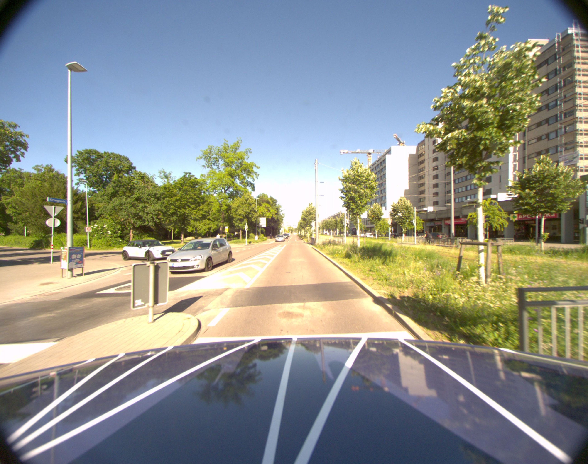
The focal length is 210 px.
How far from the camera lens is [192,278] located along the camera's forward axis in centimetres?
832

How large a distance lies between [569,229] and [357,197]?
115 ft

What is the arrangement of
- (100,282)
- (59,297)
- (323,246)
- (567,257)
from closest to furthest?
(59,297) < (100,282) < (567,257) < (323,246)

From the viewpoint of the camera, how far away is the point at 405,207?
1170 inches

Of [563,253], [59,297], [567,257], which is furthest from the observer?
[563,253]

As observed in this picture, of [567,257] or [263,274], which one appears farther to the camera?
[567,257]

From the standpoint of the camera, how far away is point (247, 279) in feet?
25.6

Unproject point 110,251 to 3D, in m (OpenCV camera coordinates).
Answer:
(-21.72, 2.00, 24.26)

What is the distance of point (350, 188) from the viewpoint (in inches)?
504

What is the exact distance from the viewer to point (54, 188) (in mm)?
32501

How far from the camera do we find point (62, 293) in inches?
271

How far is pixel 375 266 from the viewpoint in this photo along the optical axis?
8154 mm

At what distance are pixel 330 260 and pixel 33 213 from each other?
152 feet

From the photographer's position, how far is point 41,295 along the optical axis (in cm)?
657

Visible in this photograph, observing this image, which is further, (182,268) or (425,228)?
(425,228)

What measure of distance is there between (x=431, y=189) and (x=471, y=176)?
74769 millimetres

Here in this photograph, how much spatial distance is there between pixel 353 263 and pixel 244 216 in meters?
30.8

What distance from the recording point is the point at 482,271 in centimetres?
480

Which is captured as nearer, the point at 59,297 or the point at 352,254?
the point at 59,297

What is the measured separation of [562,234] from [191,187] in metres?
53.0

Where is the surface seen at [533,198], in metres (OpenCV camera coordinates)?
(15.63, -2.35, 13.52)

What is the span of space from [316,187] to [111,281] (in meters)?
19.3

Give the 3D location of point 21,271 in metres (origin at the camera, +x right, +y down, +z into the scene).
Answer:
(-14.03, 1.92, 10.59)
